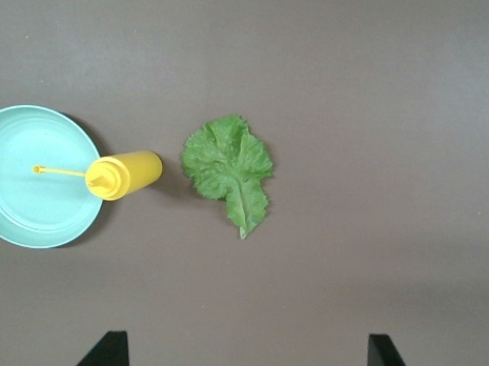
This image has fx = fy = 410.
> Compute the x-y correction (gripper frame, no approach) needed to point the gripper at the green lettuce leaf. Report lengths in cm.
5.8 centimetres left, 6.0 centimetres up
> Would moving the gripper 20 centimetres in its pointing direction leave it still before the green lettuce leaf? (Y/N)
Y
